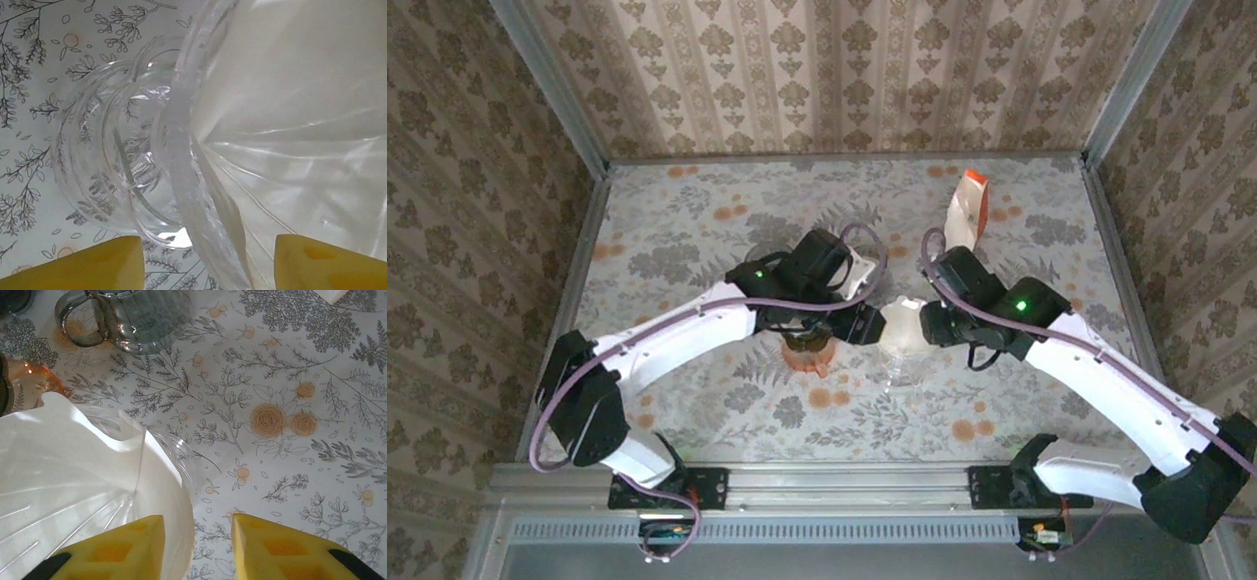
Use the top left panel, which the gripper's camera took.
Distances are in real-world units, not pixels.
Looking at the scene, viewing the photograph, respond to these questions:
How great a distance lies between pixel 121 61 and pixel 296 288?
0.696 feet

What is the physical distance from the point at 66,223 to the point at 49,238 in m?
0.01

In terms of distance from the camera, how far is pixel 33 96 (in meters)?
0.23

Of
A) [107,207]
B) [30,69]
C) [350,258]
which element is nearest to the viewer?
[350,258]

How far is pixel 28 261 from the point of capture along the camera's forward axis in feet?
0.76

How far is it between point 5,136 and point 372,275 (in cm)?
21.0

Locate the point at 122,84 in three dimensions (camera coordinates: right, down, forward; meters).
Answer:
(-0.047, -0.040, 0.260)

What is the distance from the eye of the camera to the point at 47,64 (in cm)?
23.7

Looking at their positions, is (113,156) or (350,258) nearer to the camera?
(350,258)

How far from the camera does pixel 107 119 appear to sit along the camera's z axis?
0.26 meters

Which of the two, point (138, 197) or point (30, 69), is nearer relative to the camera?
point (30, 69)

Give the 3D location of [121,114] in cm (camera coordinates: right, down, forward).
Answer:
(-4.7, -2.1, 25.9)

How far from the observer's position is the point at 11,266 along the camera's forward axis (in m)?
0.23

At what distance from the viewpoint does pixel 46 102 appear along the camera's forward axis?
23.7cm

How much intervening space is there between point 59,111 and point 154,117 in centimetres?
6.3

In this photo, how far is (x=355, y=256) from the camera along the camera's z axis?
7.9cm

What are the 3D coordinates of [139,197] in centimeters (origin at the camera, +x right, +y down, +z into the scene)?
(-3.6, 3.4, 26.5)

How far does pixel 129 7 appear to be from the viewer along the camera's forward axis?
10.32 inches

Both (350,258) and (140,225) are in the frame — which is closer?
(350,258)

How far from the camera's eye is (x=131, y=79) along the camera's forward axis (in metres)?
0.26

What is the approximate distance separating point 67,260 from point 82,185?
0.17m

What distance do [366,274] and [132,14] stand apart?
23.3cm

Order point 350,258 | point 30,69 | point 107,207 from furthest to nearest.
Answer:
1. point 107,207
2. point 30,69
3. point 350,258
